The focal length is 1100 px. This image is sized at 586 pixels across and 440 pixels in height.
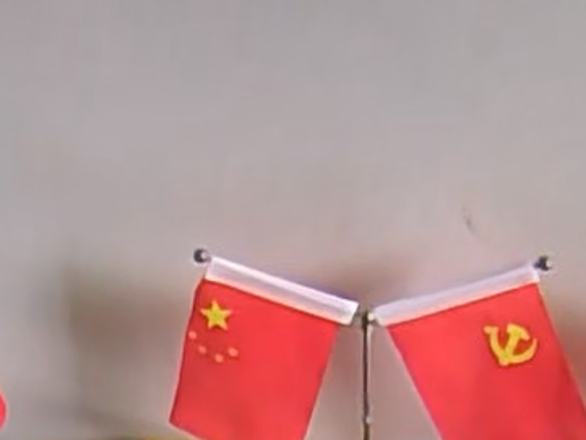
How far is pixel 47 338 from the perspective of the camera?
2.232 ft

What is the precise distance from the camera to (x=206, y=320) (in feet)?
1.92

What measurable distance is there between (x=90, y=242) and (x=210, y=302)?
11.7 centimetres

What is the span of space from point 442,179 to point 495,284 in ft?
0.26

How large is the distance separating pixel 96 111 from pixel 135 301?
4.55 inches

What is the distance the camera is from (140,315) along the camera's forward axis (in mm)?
662

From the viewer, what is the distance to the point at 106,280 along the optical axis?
2.167 feet

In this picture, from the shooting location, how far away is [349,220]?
2.047 ft

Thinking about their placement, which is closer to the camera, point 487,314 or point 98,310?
point 487,314

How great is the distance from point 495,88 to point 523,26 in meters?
0.03

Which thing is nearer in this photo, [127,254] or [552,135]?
[552,135]

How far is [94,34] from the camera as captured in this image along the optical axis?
2.025 ft

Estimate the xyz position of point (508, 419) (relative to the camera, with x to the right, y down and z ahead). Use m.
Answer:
(0.113, 0.105, 0.580)

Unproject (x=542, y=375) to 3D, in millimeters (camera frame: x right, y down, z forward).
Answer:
(128, 80, 567)

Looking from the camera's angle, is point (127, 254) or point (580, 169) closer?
point (580, 169)

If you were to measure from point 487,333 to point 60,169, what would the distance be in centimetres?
26.7

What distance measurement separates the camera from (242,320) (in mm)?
581

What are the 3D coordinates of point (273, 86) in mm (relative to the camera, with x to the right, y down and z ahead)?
(-11, -73, 615)

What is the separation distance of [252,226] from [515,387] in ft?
0.57

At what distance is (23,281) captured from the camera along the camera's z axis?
676 millimetres

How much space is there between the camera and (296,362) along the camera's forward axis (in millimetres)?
583
